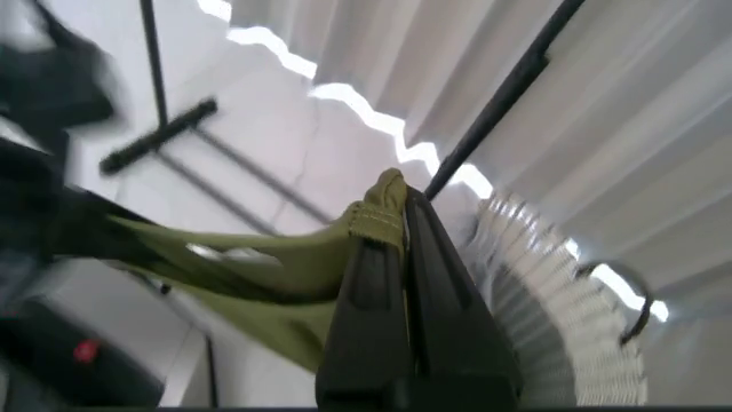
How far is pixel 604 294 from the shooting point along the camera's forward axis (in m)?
0.666

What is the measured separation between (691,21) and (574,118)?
329mm

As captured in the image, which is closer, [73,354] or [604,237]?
[73,354]

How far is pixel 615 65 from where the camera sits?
0.978 m

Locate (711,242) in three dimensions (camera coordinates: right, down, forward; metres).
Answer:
(1.079, 0.109, 1.127)

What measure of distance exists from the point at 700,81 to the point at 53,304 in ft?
4.713

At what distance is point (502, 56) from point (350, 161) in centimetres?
58.0

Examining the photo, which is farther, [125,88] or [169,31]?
[169,31]

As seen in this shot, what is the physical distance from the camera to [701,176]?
1.034 metres

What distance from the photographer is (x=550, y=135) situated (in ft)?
3.857

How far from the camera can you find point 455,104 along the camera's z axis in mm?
1265

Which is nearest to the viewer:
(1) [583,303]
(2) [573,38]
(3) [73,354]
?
(3) [73,354]

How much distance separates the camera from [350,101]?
1462mm

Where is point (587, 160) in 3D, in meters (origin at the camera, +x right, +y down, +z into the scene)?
(0.719, -0.146, 1.175)

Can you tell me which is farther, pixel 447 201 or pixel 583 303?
pixel 447 201

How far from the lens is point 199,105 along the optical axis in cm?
118.0

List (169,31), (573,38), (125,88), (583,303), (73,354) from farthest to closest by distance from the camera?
(169,31), (125,88), (573,38), (583,303), (73,354)

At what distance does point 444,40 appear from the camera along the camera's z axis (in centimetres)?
116.5

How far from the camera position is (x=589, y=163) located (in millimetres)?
1176

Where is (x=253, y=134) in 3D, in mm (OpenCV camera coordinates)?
(-358, -238, 1228)

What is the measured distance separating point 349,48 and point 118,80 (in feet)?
2.502

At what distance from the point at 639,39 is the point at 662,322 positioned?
1015 mm

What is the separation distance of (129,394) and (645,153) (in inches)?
52.63
